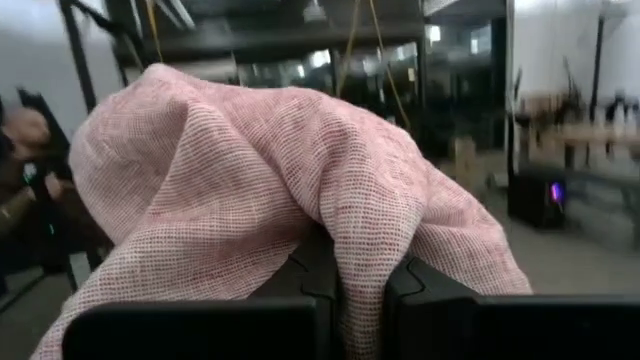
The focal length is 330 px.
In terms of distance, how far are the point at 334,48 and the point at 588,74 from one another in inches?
106.50

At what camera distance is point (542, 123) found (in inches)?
129.19

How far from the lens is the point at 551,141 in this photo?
285.1cm

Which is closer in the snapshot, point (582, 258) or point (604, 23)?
point (582, 258)

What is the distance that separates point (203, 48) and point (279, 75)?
0.908 metres

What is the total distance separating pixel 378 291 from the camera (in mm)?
67

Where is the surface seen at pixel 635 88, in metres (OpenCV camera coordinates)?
(3.010, -0.876, 3.060)

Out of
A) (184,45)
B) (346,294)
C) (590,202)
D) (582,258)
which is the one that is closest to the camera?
(346,294)

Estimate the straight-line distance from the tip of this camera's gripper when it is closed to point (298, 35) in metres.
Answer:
4.042

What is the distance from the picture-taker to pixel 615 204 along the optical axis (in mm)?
2654

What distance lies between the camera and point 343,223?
0.255ft

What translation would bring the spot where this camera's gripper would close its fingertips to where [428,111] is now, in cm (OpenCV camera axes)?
(136.1, -88.2, 393.1)

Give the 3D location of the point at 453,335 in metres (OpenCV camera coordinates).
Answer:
(0.016, 0.019, 0.039)

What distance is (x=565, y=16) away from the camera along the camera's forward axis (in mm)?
3424

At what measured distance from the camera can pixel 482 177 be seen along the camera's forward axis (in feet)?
12.533

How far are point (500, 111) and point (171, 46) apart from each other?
13.148 feet

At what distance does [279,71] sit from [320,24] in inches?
28.26

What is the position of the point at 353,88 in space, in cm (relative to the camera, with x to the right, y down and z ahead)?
(42.7, -112.3, 395.2)

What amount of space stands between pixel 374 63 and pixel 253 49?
1440mm

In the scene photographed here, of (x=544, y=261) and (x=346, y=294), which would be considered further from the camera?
(x=544, y=261)

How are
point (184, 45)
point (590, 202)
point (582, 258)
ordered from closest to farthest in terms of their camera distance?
point (582, 258), point (590, 202), point (184, 45)

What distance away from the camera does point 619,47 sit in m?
3.146

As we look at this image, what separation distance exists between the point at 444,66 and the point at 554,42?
1.138m

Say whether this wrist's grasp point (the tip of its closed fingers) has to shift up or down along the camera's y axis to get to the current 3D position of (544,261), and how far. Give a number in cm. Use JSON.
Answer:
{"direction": "down", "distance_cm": 55.6}

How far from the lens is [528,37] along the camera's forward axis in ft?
12.100

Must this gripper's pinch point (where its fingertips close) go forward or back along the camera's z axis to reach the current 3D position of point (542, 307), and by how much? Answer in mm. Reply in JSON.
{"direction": "back", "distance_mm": 74}

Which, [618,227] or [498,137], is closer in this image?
[618,227]
